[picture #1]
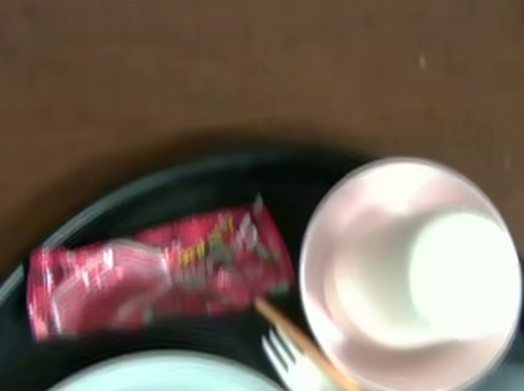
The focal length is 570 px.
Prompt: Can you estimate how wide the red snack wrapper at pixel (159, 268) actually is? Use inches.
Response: 1.9

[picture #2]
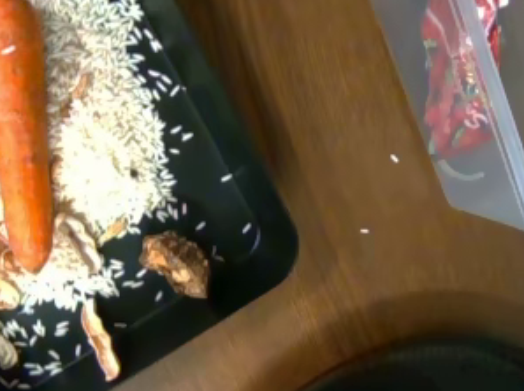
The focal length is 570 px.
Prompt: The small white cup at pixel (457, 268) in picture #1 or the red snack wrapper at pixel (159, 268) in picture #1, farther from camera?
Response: red snack wrapper

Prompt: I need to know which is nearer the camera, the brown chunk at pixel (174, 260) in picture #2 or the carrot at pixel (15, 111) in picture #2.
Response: carrot

